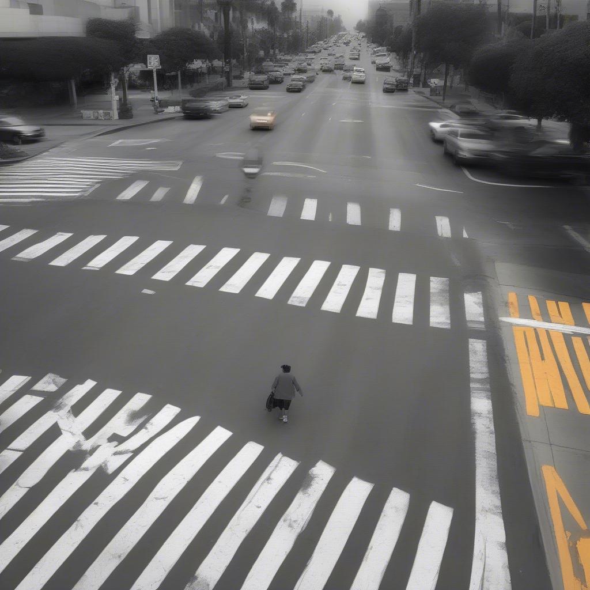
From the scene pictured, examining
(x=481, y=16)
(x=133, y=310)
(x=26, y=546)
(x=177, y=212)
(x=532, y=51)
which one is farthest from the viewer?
(x=481, y=16)

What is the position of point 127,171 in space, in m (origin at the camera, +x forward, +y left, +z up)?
(27.39, 7.53, 5.53)

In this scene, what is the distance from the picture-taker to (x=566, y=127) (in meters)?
43.6

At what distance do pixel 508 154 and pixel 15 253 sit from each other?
70.7 feet

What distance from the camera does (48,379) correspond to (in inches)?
467

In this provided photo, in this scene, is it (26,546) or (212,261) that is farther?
(212,261)

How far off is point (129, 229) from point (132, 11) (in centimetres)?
5580

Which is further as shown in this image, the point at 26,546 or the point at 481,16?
the point at 481,16

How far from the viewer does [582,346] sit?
44.2ft

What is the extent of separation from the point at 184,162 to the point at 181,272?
14306mm

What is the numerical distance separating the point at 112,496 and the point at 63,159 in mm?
25284

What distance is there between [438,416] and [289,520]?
12.2 feet

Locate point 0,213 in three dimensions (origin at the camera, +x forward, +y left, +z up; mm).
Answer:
(21562, 10434, 2887)

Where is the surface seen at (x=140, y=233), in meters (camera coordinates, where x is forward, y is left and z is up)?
(19.67, 5.00, 1.98)

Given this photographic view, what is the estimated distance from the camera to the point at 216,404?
36.4 feet

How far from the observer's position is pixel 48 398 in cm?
1127

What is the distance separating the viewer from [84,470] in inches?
369

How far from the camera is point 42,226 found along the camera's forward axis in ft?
66.5

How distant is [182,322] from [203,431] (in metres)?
4.17

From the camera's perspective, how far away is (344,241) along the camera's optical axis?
1947 cm

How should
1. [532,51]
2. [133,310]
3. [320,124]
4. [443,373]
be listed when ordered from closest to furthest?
1. [443,373]
2. [133,310]
3. [532,51]
4. [320,124]

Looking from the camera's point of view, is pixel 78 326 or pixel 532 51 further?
pixel 532 51

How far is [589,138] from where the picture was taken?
93.6 ft
